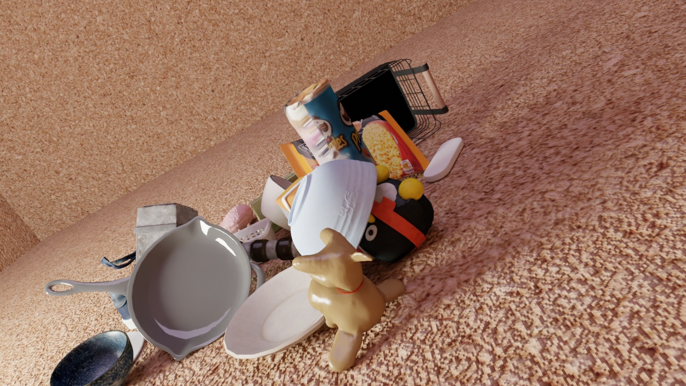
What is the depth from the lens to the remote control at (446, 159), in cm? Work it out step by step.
Opposite edges: (458, 137), (429, 182)
Actual size parallel to the image plane ≈ 9.1 cm
Size in pixels = √((458 − 429)² + (182 − 137)²) = 54 px
Focal length ≈ 490 px
Distance = focal length × actual size ÷ size in pixels = 490 × 9.1 ÷ 54 = 82.6 cm
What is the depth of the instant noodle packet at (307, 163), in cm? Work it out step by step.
Opposite edges: (296, 177), (411, 139)
Actual size parallel to the image plane ≈ 21.1 cm
Size in pixels = √((411 − 296)² + (177 − 139)²) = 121 px
Distance = focal length × actual size ÷ size in pixels = 490 × 21.1 ÷ 121 = 85.4 cm
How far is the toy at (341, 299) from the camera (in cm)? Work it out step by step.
Opposite edges: (400, 280), (332, 370)
Actual size parallel to the image plane ≈ 11.9 cm
Size in pixels = √((400 − 332)² + (370 − 280)²) = 113 px
Distance = focal length × actual size ÷ size in pixels = 490 × 11.9 ÷ 113 = 51.6 cm
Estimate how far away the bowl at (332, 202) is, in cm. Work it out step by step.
Opposite edges: (321, 164), (321, 250)
Actual size parallel to the image plane ≈ 10.7 cm
Size in pixels = 250 − 164 = 86 px
Distance = focal length × actual size ÷ size in pixels = 490 × 10.7 ÷ 86 = 61.0 cm
